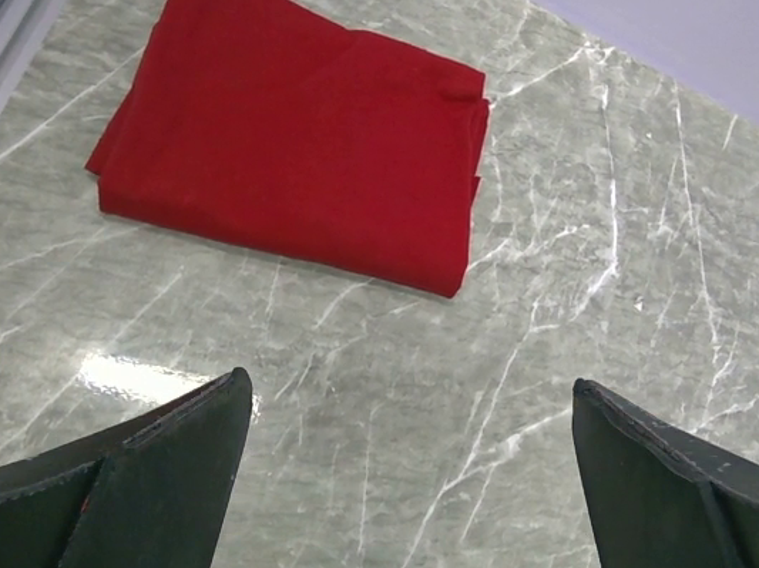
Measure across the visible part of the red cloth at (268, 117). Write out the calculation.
Actual span ≈ 24.7 cm
Endpoints: (134, 84), (475, 169)
Span in the image = √((475 - 134)² + (169 - 84)²) = 351 px
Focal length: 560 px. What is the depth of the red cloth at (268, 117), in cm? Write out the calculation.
Depth = focal length · actual span / span in the image = 560 · 24.7 / 351 = 39.4 cm
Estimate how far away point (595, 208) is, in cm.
51.9
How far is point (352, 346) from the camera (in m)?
0.39
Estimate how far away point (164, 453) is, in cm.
10.2
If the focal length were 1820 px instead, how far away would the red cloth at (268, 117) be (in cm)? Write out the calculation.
Depth = focal length · actual span / span in the image = 1820 · 24.7 / 351 = 128.1 cm
